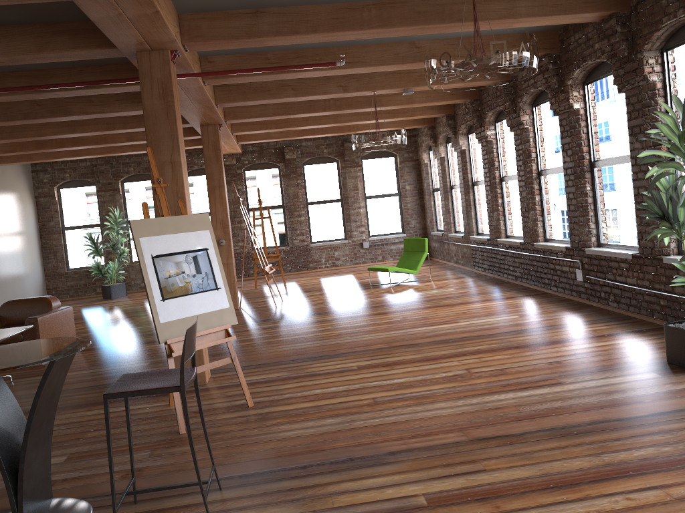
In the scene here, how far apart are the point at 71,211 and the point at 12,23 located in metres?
9.95

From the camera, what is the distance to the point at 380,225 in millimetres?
15124

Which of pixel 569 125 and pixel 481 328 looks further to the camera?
pixel 569 125

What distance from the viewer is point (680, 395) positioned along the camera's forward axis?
397 centimetres

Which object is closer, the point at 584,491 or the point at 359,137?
the point at 584,491

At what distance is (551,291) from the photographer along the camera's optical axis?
8284 millimetres

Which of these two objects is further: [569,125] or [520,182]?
[520,182]

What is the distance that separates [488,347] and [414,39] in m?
3.68

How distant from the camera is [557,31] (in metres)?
7.27

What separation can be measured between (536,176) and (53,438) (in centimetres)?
697

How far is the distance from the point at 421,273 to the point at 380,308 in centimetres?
379

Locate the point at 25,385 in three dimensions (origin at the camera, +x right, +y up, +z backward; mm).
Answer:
(-3290, -1626, -6143)

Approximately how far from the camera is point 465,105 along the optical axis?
34.1ft

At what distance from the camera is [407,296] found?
937 cm

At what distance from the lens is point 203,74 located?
6.19 m

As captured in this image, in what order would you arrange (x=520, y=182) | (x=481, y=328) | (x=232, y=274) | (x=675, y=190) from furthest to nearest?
1. (x=232, y=274)
2. (x=520, y=182)
3. (x=481, y=328)
4. (x=675, y=190)

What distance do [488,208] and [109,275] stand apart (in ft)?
28.8

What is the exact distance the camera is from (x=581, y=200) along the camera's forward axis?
7299 millimetres

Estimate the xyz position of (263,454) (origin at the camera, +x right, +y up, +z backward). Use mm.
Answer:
(-493, -1414, -3713)

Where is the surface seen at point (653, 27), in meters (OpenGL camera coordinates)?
(2.89, 1.88, -5.51)

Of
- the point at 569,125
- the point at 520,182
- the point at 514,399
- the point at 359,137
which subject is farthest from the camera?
the point at 520,182

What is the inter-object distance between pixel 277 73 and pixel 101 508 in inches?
197

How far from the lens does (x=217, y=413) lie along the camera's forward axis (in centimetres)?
462
